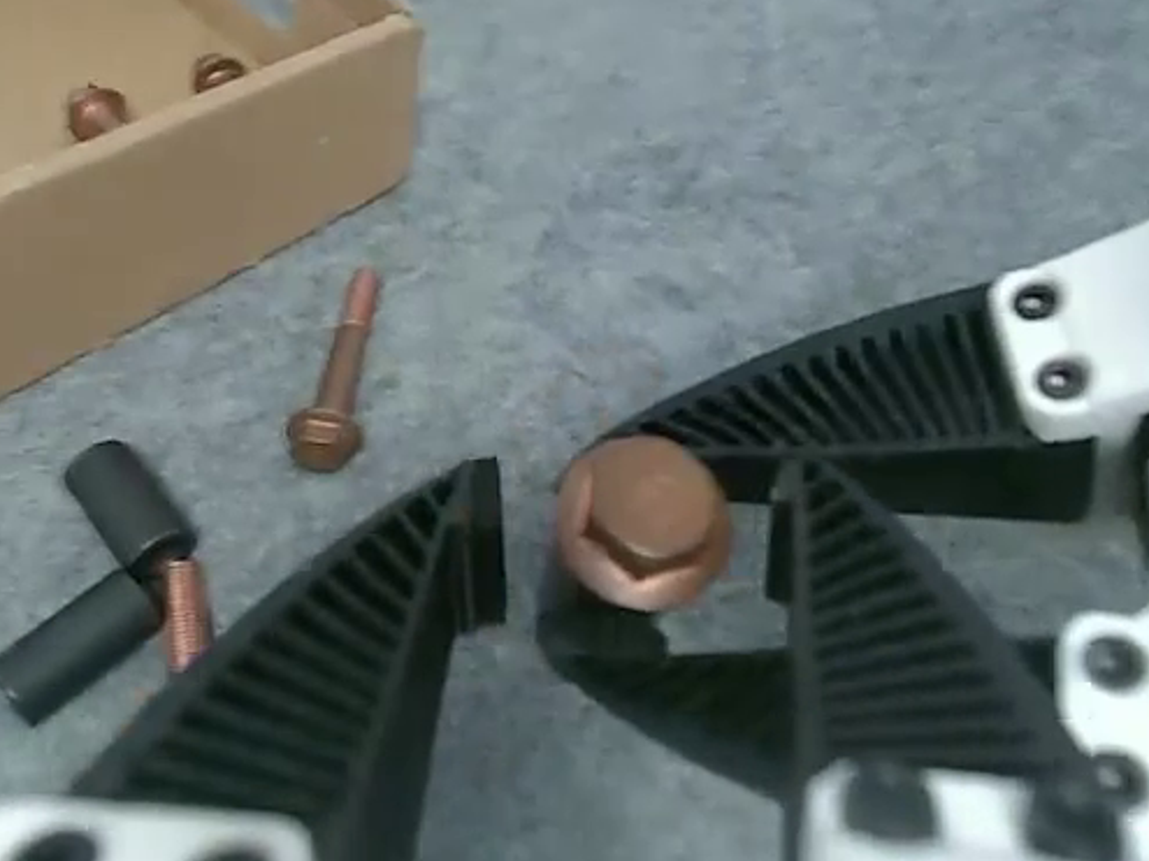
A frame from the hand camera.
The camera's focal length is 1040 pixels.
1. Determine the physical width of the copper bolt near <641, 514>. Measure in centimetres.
2.0cm
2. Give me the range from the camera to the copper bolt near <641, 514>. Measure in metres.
0.118m
